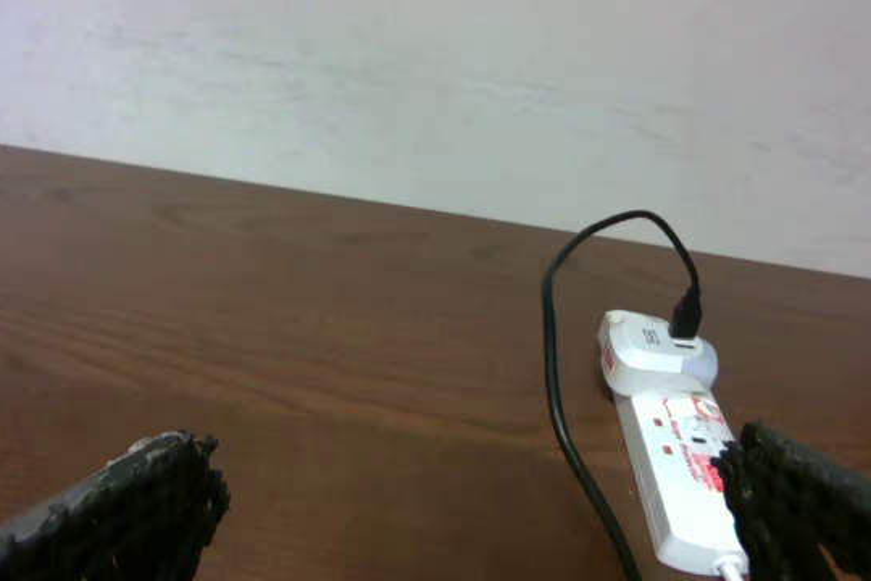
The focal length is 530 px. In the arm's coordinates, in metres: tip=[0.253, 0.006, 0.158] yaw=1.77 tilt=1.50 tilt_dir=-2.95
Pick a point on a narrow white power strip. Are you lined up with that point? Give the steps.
Narrow white power strip: pixel (660, 370)
Spot straight below the gripper: below the picture
Gap right in the picture ≈ 0.145 m
Gap up in the picture ≈ 0.209 m
Picture right, in the arm's axes = (cos(yaw), sin(yaw)) = (cos(1.77), sin(1.77)) = (-0.198, 0.980)
Picture up, in the arm's axes = (-sin(yaw), cos(yaw)) = (-0.980, -0.198)
Move = gap right · picture right + gap up · picture up = 0.145 · (-0.198, 0.980) + 0.209 · (-0.980, -0.198) = (-0.234, 0.101) m
Target = tip + move = (0.253, 0.006) + (-0.234, 0.101) = (0.019, 0.107) m
Distance to move = √((-0.234)² + 0.101²) = 0.255 m
Lined up (within 0.02 m)? 0.255 ≥ 0.02, so no
